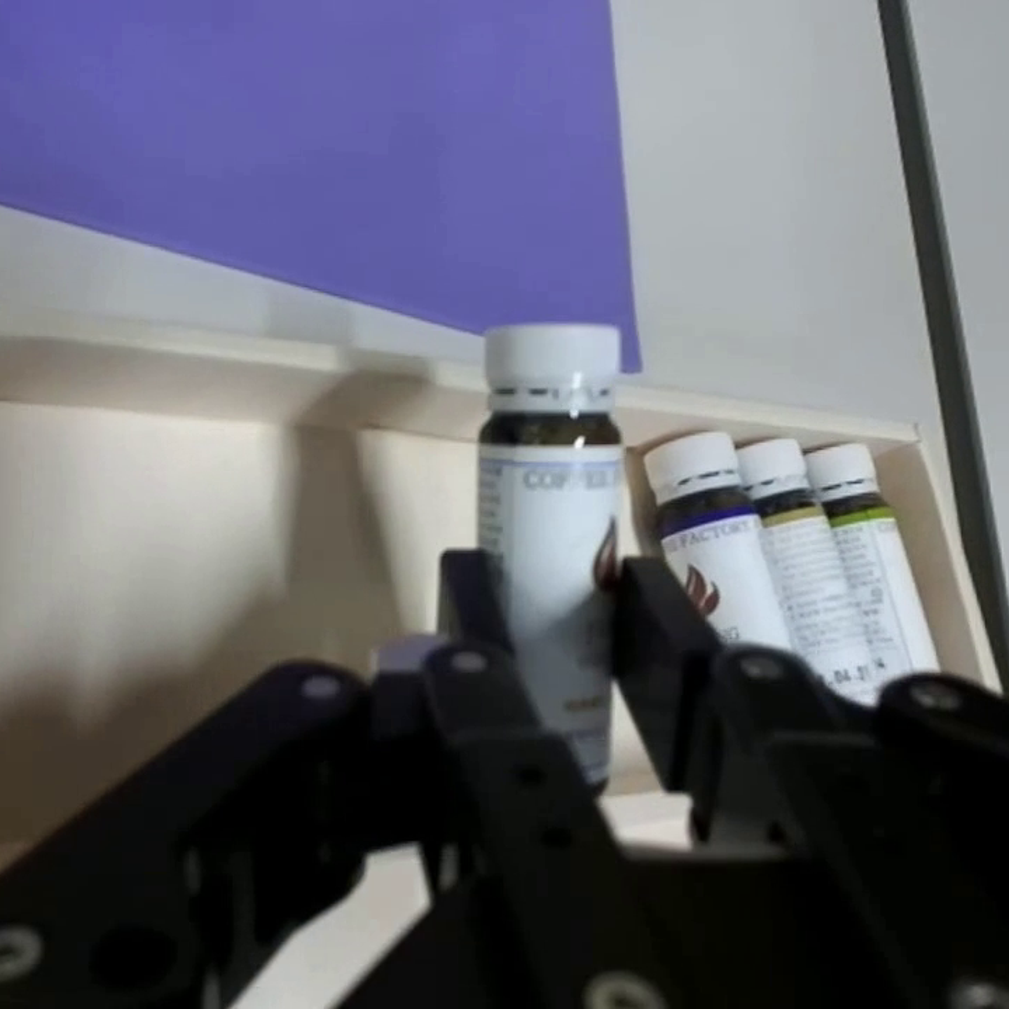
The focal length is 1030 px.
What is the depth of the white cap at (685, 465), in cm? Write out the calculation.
Physical size ≈ 2.2 cm
Edge pixels: (647, 474), (736, 455)
Size in the image = √((736 - 647)² + (474 - 455)²) = 91 px
Distance = focal length × physical size / size in the image = 1030 × 2.2 / 91 = 24.9 cm
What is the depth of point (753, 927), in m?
0.088
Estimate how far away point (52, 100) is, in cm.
22.4
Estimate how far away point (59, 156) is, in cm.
22.0
